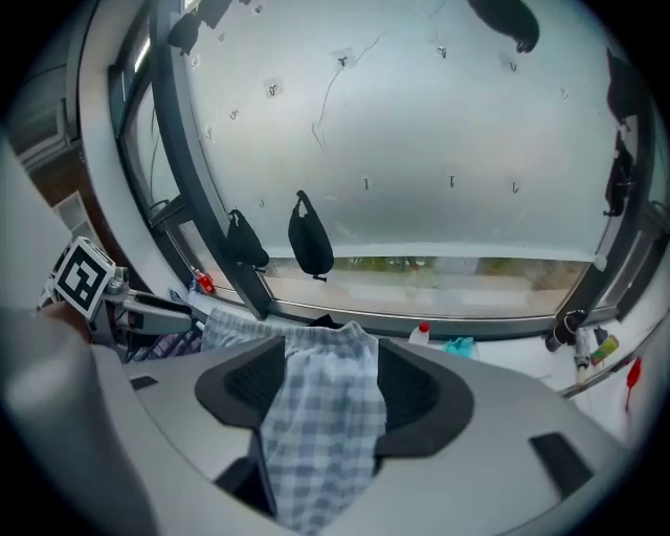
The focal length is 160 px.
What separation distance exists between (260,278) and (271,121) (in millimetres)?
702

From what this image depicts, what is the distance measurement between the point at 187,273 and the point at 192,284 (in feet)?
0.331

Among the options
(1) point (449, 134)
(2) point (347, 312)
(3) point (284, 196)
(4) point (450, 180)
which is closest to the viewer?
(1) point (449, 134)

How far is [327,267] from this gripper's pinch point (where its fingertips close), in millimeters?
403

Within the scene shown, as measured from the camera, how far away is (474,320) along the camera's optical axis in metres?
0.537

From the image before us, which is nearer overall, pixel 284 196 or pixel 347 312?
pixel 284 196

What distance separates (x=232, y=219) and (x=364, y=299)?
67.3 cm

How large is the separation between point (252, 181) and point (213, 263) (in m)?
0.909

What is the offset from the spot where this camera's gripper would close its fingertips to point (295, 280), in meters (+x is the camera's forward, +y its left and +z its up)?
(0.661, 0.170, -0.027)

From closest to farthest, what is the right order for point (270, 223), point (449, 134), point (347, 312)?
point (449, 134) < point (270, 223) < point (347, 312)

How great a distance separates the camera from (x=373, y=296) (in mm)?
703

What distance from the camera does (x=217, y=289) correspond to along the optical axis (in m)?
1.084

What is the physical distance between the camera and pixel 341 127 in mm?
302

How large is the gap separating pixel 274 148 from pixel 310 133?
0.116 meters

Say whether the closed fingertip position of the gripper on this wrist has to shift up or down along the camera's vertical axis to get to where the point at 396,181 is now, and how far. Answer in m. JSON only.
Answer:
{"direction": "up", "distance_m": 0.255}

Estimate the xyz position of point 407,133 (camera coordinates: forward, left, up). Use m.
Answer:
(0.270, -0.169, 0.289)

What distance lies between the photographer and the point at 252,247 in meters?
0.602

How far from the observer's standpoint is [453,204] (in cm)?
32.8

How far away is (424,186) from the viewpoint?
33.0cm

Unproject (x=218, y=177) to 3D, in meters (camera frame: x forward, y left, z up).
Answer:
(0.483, 0.431, 0.330)

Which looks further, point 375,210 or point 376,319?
point 376,319

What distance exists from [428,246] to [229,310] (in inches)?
46.02

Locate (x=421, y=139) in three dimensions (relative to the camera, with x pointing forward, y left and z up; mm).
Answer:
(268, -199, 275)

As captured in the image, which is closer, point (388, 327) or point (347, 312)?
point (388, 327)

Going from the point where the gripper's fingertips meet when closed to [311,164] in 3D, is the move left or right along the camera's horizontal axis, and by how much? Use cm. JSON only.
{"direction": "left", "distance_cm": 4.6}

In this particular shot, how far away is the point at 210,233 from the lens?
54.2 cm

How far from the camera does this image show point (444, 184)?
0.310m
